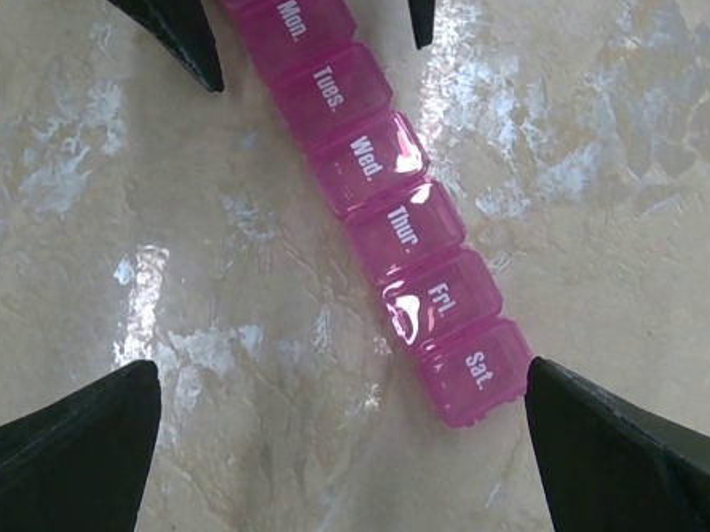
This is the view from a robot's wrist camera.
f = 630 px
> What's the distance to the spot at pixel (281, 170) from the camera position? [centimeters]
24.8 cm
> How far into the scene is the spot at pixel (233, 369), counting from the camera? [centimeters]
23.7 cm
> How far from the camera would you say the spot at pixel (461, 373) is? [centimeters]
22.1 cm
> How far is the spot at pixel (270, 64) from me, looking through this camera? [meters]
0.230 m
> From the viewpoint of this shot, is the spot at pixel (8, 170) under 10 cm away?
no
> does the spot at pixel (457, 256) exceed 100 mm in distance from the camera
yes
